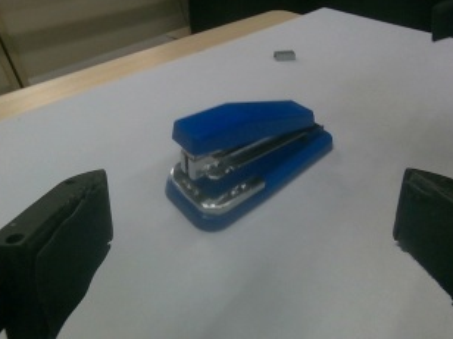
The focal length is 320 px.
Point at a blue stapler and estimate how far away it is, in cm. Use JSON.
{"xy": [250, 143], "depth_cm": 21.4}
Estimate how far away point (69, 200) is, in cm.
7.3
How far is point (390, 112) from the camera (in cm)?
30.1
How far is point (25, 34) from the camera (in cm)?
122.1
